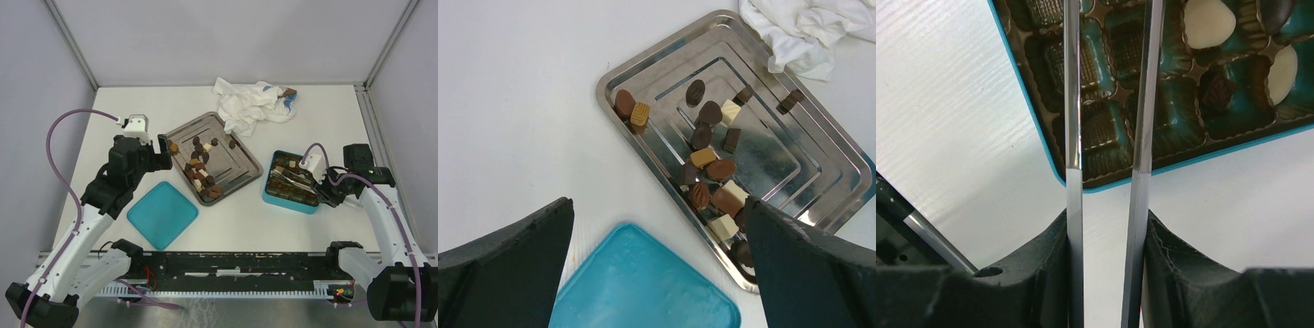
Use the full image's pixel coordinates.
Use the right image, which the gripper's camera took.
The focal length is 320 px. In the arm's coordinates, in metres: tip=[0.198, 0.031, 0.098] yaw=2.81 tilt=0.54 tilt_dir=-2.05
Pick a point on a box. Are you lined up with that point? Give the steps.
Box: at (1240, 142)
Spot straight below the gripper: (1101, 180)
Gap right in the picture ≈ 0.081 m
Gap up in the picture ≈ 0.022 m
Picture right, in the arm's axes = (cos(yaw), sin(yaw)) = (cos(2.81), sin(2.81)) = (-0.946, 0.326)
Picture up, in the arm's axes = (-sin(yaw), cos(yaw)) = (-0.326, -0.946)
Move = gap right · picture right + gap up · picture up = 0.081 · (-0.946, 0.326) + 0.022 · (-0.326, -0.946) = (-0.084, 0.006) m
New position = tip + move = (0.198, 0.031) + (-0.084, 0.006) = (0.114, 0.037) m
Length of the move = √((-0.084)² + 0.006²) = 0.084 m
Lined up (within 0.02 m)? 0.084 ≥ 0.02, so no
